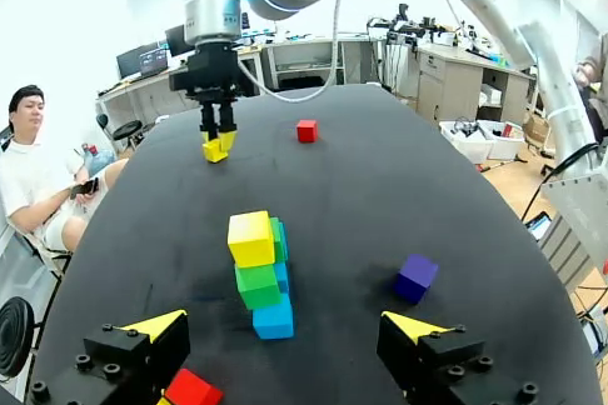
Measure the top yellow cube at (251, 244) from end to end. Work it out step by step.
True span ≈ 4.1 cm
Edge pixels: (246, 214), (255, 266)
Apparent span = √((255 - 246)² + (266 - 214)²) = 53 px
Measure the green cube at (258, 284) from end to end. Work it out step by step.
True span ≈ 3.1 cm
Edge pixels: (237, 289), (277, 281)
Apparent span = √((277 - 237)² + (289 - 281)²) = 41 px
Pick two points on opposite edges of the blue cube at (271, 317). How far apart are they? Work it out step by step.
True span ≈ 3.3 cm
Edge pixels: (252, 319), (292, 315)
Apparent span = √((292 - 252)² + (319 - 315)²) = 40 px
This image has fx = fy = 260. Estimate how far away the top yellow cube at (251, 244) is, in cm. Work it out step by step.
Distance = focal length · true span / apparent span = 260 · 4.1 / 53 = 20.1 cm
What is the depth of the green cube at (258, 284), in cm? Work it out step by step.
Distance = focal length · true span / apparent span = 260 · 3.1 / 41 = 19.7 cm
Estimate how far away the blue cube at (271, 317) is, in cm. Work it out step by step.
Distance = focal length · true span / apparent span = 260 · 3.3 / 40 = 21.4 cm
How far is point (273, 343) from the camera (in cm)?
21.7
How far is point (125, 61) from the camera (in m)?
2.29
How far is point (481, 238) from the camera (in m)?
0.26
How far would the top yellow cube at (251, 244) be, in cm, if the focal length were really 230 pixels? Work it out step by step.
Distance = focal length · true span / apparent span = 230 · 4.1 / 53 = 17.8 cm
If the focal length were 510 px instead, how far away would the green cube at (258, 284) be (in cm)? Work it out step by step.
Distance = focal length · true span / apparent span = 510 · 3.1 / 41 = 38.6 cm
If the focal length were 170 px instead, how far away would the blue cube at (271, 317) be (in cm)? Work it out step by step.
Distance = focal length · true span / apparent span = 170 · 3.3 / 40 = 14.0 cm
